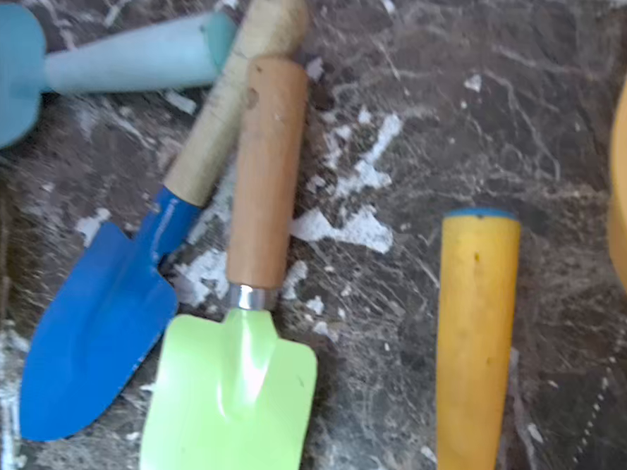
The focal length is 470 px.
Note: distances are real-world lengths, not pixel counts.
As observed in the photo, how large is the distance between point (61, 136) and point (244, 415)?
6.69 inches

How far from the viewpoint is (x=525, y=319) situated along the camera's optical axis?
161 mm

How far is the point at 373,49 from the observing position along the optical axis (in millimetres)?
214

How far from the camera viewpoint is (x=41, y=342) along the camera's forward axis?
234 millimetres

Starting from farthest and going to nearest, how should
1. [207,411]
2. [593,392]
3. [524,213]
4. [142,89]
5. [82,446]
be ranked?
[142,89] → [82,446] → [207,411] → [524,213] → [593,392]

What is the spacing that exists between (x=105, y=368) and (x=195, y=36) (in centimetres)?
13.5

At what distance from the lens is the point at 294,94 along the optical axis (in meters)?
0.18

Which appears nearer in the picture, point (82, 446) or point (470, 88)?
point (470, 88)

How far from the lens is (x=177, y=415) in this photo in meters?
0.20

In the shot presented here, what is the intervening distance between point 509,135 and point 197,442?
0.550 ft

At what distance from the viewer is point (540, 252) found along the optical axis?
165mm

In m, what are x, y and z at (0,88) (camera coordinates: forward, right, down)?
(0.280, -0.160, -0.069)

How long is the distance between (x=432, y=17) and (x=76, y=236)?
19.0 cm

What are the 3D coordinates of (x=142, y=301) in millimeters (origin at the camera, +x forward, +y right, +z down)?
(213, -71, 28)

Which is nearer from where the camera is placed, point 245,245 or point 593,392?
point 593,392

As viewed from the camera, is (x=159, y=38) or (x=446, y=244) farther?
(x=159, y=38)

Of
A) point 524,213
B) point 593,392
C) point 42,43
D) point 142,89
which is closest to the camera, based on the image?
point 593,392

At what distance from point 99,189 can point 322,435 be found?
0.16 m

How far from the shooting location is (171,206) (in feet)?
0.69

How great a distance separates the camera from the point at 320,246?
0.653 feet

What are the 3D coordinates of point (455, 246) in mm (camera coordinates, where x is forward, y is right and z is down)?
(146, 46, 4)

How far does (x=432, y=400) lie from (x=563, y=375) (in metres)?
0.05

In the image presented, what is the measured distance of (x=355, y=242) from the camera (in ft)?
0.64
